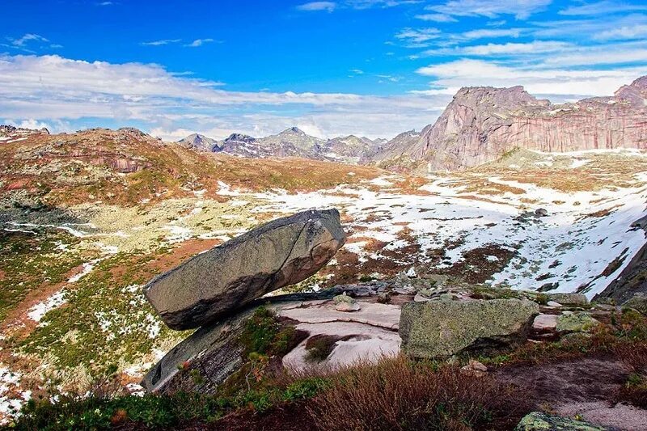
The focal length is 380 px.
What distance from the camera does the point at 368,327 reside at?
16391mm

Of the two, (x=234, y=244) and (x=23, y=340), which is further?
(x=23, y=340)

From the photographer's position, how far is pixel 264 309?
61.3 feet

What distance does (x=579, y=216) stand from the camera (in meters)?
59.5

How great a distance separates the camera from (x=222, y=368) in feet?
53.6

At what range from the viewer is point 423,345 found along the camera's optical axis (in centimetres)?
1123

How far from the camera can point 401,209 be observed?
68.8 meters

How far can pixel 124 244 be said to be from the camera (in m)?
50.9

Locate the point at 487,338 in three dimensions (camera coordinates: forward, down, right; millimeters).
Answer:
(11594, 3759, 5008)

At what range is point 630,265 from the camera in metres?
25.8

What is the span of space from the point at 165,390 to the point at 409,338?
441 inches

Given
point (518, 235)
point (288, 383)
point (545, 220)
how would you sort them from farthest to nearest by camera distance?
point (545, 220)
point (518, 235)
point (288, 383)

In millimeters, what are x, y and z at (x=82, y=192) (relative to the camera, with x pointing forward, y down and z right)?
(77625, -4802, -49260)

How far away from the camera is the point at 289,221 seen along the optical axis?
63.8 feet

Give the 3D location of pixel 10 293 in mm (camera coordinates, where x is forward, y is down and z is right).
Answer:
(34031, 7041, -28057)

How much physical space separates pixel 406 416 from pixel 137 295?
33.4 meters

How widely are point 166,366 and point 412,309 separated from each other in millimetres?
14164

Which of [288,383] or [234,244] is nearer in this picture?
[288,383]

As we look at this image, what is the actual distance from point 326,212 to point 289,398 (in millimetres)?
12615

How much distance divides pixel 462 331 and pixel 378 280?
17.1 m

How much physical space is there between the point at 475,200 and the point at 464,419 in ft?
253

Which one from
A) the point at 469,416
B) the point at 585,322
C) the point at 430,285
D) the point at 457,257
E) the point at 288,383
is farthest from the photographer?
the point at 457,257
